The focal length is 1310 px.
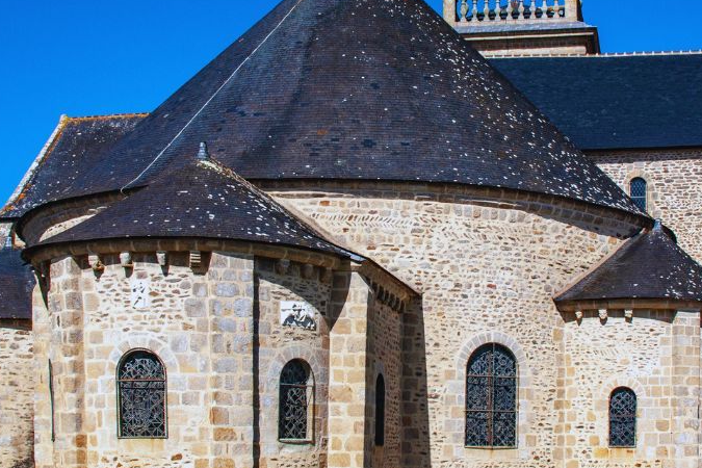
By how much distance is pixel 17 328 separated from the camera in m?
24.3

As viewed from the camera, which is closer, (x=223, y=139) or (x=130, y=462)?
(x=130, y=462)

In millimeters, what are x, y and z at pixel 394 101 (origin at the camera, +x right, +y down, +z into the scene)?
(730, -2217, 21853)

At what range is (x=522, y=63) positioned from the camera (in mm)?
37111

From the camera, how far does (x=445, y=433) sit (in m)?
20.9

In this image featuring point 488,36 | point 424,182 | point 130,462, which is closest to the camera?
point 130,462

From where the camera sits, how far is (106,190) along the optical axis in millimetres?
21419

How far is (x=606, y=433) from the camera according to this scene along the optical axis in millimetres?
21738

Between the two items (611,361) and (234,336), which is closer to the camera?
(234,336)

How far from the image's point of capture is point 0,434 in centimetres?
2409

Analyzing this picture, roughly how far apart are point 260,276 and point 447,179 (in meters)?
4.61

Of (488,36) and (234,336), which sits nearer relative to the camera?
(234,336)

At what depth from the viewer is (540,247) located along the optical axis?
21.8 meters

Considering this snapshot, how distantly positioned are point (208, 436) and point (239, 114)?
6803 millimetres

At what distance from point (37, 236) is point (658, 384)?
36.9ft

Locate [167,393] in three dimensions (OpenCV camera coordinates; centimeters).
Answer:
(-231, 201, 1662)

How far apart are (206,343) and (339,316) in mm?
2124

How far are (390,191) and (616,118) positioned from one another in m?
14.8

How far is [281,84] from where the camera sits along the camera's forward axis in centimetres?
2214

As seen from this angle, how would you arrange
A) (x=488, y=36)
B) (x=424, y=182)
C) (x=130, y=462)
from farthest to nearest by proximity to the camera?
(x=488, y=36) > (x=424, y=182) > (x=130, y=462)

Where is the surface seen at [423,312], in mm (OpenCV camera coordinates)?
(1158, 1247, 20876)

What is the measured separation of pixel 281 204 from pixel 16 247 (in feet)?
30.1

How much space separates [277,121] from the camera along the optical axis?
2126cm
